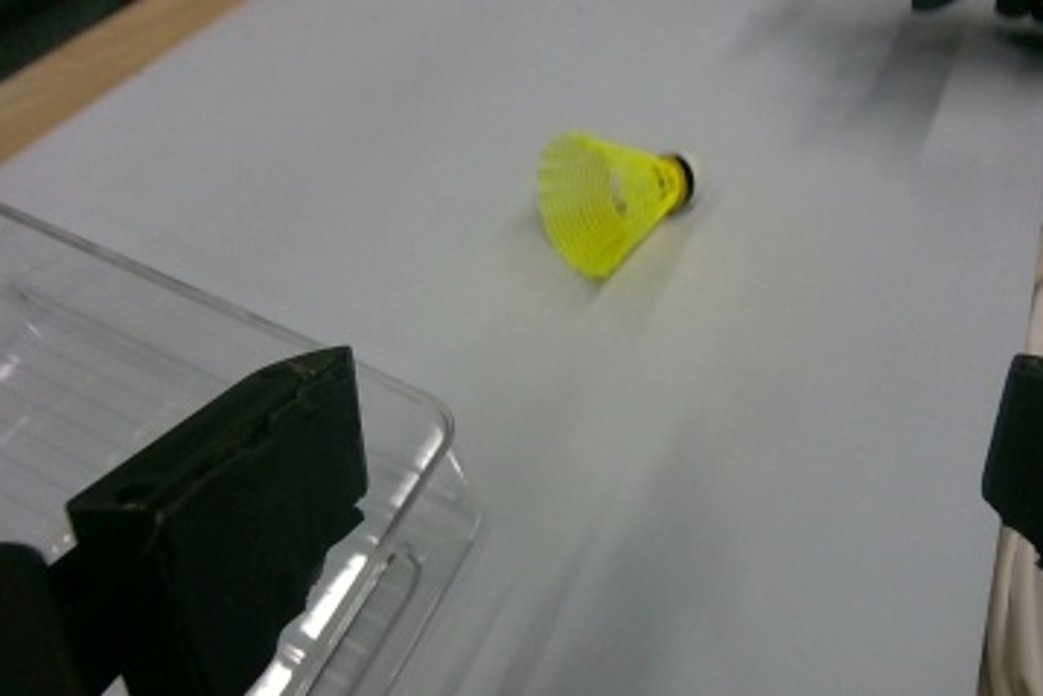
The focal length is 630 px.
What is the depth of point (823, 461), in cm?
25.6
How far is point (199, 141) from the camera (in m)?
0.335
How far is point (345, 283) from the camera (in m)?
0.291
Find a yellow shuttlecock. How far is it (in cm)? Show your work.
Pixel: (610, 202)
Edge pixels: (555, 138), (647, 235)
Apparent span = sqrt((647 - 555)^2 + (235 - 138)^2) = 134 px
Actual span ≈ 6.1 cm
Depth = focal length * actual span / apparent span = 630 * 6.1 / 134 = 28.7 cm
